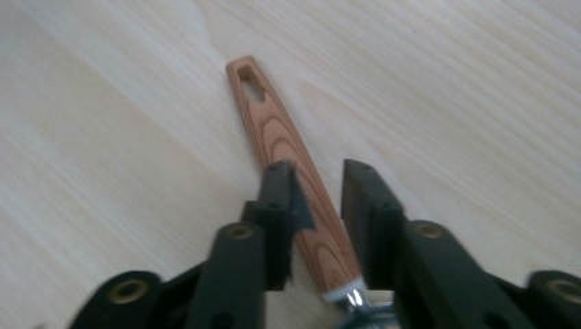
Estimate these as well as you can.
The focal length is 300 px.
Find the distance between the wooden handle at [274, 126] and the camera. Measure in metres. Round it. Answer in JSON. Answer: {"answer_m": 0.15}
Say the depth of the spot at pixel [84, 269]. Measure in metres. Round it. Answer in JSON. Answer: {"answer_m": 0.15}
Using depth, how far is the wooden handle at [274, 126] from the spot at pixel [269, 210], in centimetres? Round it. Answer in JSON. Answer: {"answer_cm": 8}
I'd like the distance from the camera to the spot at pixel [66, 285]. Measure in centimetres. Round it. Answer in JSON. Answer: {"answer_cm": 15}
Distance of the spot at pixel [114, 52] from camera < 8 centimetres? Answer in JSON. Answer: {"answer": false}
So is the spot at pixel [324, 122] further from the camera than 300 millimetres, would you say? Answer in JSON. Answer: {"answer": false}
